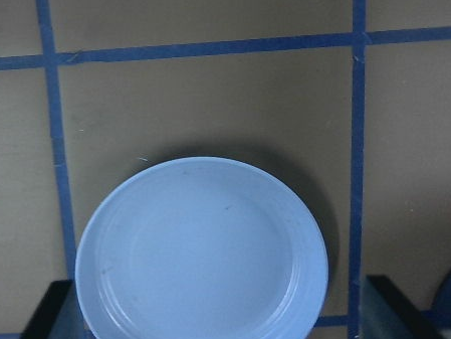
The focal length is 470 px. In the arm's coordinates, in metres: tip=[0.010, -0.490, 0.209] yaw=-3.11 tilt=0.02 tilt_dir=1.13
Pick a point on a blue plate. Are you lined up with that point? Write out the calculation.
Blue plate: at (201, 266)
Spot straight below the gripper: (200, 162)
Error right in the picture ≈ 0.000 m
Error up in the picture ≈ -0.093 m
Picture right, in the arm's axes = (cos(yaw), sin(yaw)) = (cos(-3.11), sin(-3.11)) = (-1.000, -0.032)
Picture up, in the arm's axes = (-sin(yaw), cos(yaw)) = (0.032, -1.000)
Move = error right × picture right + error up × picture up = 0.000 × (-1.000, -0.032) + (-0.093) × (0.032, -1.000) = (-0.003, 0.093) m
New position = tip + move = (0.010, -0.490) + (-0.003, 0.093) = (0.007, -0.397) m
Distance to move = √((-0.003)² + 0.093²) = 0.093 m
Lined up (within 0.02 m)? 0.093 ≥ 0.02, so no
